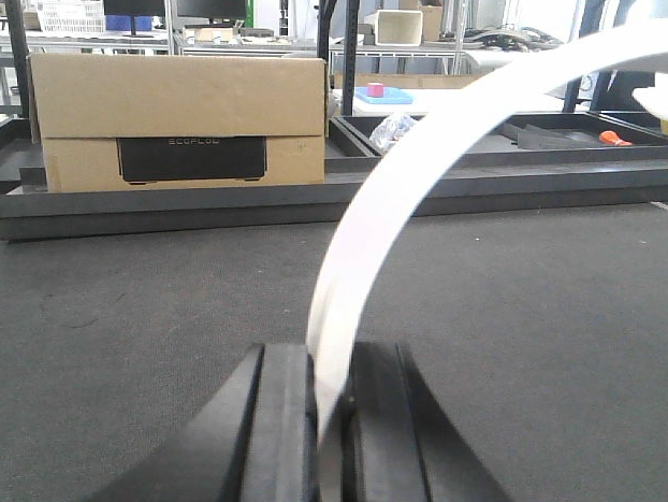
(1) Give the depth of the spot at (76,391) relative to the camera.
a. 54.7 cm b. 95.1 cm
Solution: a
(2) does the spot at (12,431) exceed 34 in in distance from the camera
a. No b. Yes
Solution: a
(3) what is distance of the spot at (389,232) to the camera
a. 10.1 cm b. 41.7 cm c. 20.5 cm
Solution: a
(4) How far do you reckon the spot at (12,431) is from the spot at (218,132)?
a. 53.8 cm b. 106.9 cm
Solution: a
